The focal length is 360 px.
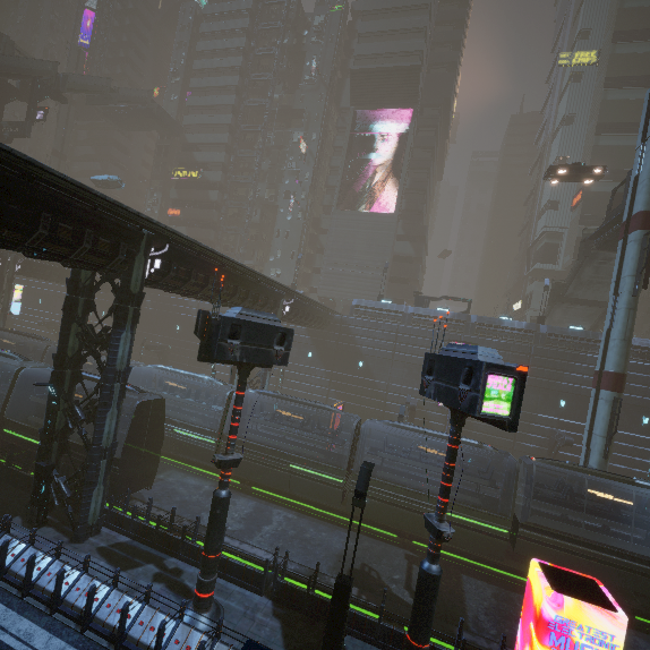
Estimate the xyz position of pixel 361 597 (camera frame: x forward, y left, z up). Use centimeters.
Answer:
(1362, -139, -1047)

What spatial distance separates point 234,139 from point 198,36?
72.3 ft

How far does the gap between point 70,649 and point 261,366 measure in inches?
351

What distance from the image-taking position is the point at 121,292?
1320 cm

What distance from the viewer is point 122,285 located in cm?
1325

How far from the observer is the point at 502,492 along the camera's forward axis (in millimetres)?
19772

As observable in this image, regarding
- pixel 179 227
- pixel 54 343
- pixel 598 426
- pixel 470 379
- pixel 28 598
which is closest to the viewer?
pixel 470 379

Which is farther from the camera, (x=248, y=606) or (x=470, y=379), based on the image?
(x=248, y=606)

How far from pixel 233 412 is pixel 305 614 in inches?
286

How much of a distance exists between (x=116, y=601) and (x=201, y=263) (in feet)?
41.1

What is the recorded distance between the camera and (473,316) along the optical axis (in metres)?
36.2

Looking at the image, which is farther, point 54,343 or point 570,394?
point 54,343

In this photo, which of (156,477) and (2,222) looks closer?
(2,222)

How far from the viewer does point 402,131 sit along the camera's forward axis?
66747mm

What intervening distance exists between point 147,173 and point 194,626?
82.1 m

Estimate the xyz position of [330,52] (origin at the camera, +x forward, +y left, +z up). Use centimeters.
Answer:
(5595, -62, 4080)

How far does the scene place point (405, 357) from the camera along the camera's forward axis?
120 feet

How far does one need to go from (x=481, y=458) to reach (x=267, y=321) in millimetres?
28065

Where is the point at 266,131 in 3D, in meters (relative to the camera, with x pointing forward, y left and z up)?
(55.97, 9.01, 29.33)

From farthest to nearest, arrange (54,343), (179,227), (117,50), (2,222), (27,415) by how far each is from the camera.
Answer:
(117,50), (179,227), (54,343), (27,415), (2,222)

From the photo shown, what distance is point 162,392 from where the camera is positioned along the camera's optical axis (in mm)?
25678

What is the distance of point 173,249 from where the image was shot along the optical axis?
14.5m

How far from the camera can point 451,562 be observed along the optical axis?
735 inches
